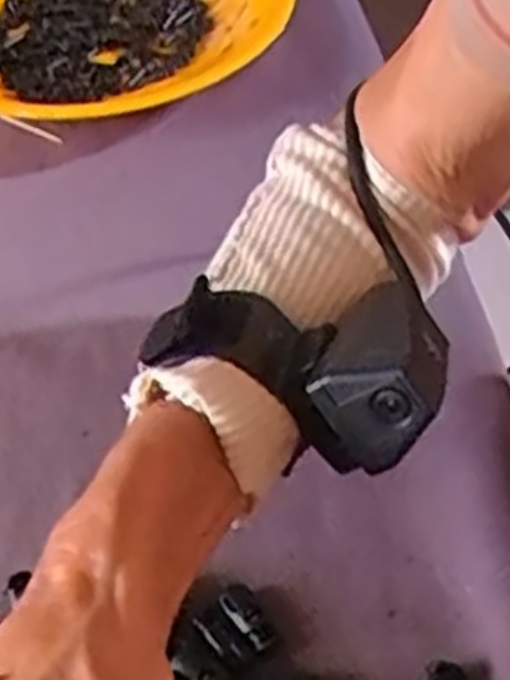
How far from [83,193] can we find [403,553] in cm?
27.3

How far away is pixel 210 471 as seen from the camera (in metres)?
0.28

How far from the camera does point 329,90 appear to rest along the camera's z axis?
0.67m

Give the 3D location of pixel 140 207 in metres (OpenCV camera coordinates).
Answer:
(-0.064, -0.075, 0.556)

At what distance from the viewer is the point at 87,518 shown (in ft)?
0.83

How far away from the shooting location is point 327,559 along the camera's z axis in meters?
0.39

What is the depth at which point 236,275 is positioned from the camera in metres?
0.34

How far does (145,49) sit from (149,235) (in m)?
0.14

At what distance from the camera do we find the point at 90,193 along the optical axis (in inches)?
21.58

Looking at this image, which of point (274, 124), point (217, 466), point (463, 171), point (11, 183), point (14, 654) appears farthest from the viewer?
point (274, 124)

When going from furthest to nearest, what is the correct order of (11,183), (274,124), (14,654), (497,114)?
(274,124)
(11,183)
(497,114)
(14,654)

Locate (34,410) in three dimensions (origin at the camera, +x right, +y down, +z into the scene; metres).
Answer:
(-0.099, 0.032, 0.443)

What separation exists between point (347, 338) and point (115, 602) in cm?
11.2

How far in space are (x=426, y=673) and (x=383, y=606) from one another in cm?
3.0

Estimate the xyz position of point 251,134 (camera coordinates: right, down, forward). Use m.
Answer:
(-0.002, -0.126, 0.610)

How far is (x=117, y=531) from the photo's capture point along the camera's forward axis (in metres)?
0.25

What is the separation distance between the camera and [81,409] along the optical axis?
439mm

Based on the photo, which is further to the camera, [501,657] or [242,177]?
[242,177]

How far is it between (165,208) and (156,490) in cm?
32.5

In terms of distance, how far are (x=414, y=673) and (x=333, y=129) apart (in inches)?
7.88

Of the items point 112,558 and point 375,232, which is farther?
point 375,232

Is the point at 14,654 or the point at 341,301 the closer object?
the point at 14,654

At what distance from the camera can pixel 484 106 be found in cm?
31.6
